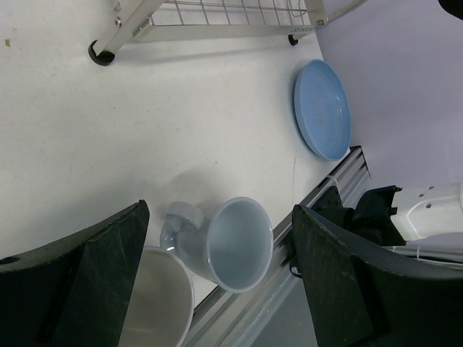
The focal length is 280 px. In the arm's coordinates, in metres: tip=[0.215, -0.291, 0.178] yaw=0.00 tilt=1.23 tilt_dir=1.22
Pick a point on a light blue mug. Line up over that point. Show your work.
Light blue mug: at (235, 242)
Going straight down, the gripper lands at: (101, 218)
Error right in the image ≈ 0.123 m
Error up in the image ≈ -0.022 m
Image right, in the arm's axes = (cos(yaw), sin(yaw)) = (cos(0.00), sin(0.00)) = (1.000, 0.000)
Image up, in the arm's axes = (-sin(yaw), cos(yaw)) = (0.000, 1.000)
Move = error right × image right + error up × image up = 0.123 × (1.000, 0.000) + (-0.022) × (0.000, 1.000) = (0.123, -0.022) m
New position = tip + move = (0.215, -0.291) + (0.123, -0.022) = (0.338, -0.313) m
Distance to move = √(0.123² + (-0.022)²) = 0.125 m
Already lined up (within 0.02 m)? 0.125 ≥ 0.02, so no
